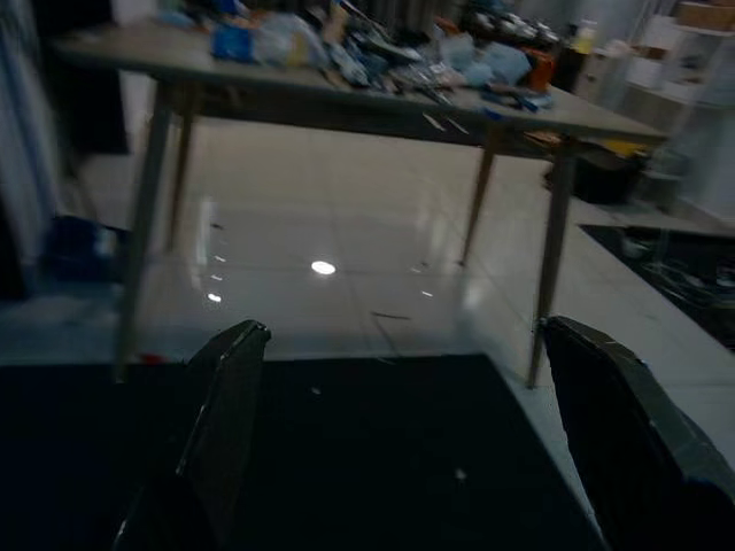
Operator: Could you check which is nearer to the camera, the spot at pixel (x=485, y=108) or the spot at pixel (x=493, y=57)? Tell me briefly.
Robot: the spot at pixel (x=485, y=108)
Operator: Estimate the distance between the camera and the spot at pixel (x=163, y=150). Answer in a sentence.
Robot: It's roughly 87.7 centimeters from the lens.
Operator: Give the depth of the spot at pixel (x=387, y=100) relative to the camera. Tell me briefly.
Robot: About 82.1 centimeters.
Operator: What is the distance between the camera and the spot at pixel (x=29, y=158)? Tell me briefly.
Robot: 115.7 centimeters from the camera.
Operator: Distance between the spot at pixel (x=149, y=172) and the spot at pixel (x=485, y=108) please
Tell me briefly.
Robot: Roughly 63.8 centimeters in a straight line.
